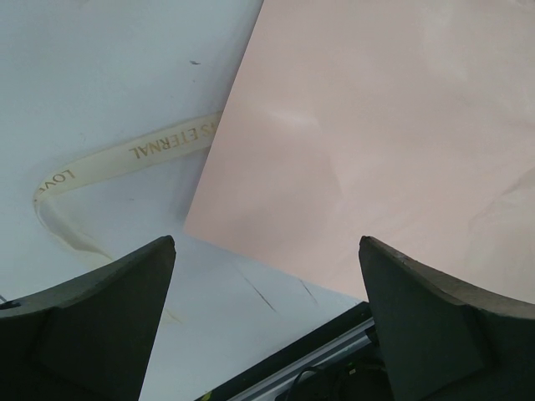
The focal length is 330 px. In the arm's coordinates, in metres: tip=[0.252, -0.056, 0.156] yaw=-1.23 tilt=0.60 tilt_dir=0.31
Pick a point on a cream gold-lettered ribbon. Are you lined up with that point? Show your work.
Cream gold-lettered ribbon: at (171, 142)
Where the gripper would land if lowered straight down: (263, 182)
Error right in the image ~ -0.074 m
Error up in the image ~ 0.033 m
Image right, in the arm's axes = (cos(yaw), sin(yaw)) = (cos(-1.23), sin(-1.23)) = (0.334, -0.942)
Image up, in the arm's axes = (-sin(yaw), cos(yaw)) = (0.942, 0.334)
Move = error right * image right + error up * image up = -0.074 * (0.334, -0.942) + 0.033 * (0.942, 0.334) = (0.006, 0.081) m
Goal = tip + move = (0.252, -0.056) + (0.006, 0.081) = (0.258, 0.025) m
Distance to move = sqrt(0.006**2 + 0.081**2) = 0.081 m
Lined up (within 0.02 m)? 0.081 >= 0.02, so no
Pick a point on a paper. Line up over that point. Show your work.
Paper: at (378, 120)
Where the gripper would land if lowered straight down: (263, 182)
Error right in the image ~ 0.091 m
Error up in the image ~ 0.050 m
Image right, in the arm's axes = (cos(yaw), sin(yaw)) = (cos(-1.23), sin(-1.23)) = (0.334, -0.942)
Image up, in the arm's axes = (-sin(yaw), cos(yaw)) = (0.942, 0.334)
Move = error right * image right + error up * image up = 0.091 * (0.334, -0.942) + 0.050 * (0.942, 0.334) = (0.077, -0.069) m
Goal = tip + move = (0.252, -0.056) + (0.077, -0.069) = (0.329, -0.125) m
Distance to move = sqrt(0.077**2 + (-0.069)**2) = 0.103 m
Lined up before moving (within 0.02 m)? 0.103 >= 0.02, so no
